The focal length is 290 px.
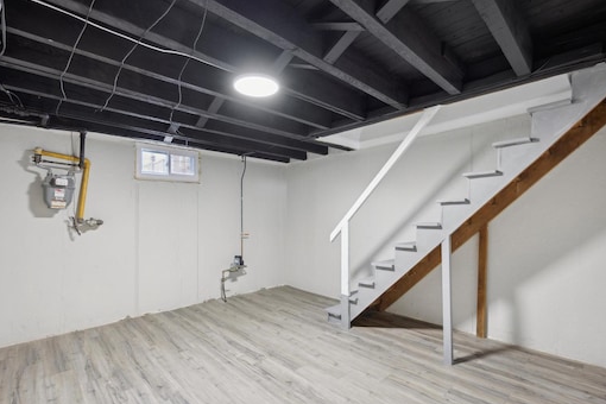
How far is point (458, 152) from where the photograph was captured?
3295mm

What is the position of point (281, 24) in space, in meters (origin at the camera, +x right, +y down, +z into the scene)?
(-0.12, -0.95, 1.59)

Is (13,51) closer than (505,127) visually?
Yes

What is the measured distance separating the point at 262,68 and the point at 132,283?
3185 millimetres

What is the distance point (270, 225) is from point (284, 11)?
12.6ft

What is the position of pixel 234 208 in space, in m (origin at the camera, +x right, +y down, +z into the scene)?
(-1.13, 0.12, 4.69)

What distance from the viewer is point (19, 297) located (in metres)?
2.82

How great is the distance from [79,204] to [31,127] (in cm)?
89

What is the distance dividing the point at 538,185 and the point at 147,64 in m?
3.45

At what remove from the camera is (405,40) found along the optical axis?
1.70 meters

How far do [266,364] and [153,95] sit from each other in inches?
97.4

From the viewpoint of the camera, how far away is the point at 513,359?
2.61 meters

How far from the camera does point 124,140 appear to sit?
11.7ft

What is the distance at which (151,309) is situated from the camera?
3.74 m

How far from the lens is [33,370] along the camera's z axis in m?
2.32

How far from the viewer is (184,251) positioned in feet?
13.5

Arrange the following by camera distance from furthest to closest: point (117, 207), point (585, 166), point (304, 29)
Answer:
point (117, 207)
point (585, 166)
point (304, 29)

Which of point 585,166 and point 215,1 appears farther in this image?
point 585,166

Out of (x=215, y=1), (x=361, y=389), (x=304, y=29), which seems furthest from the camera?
(x=361, y=389)

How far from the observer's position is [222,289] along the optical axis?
14.7ft

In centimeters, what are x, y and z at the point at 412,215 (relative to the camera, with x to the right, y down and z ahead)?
(134, 18, 361)

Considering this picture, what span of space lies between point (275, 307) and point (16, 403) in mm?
2705

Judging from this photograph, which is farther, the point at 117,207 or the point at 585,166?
the point at 117,207
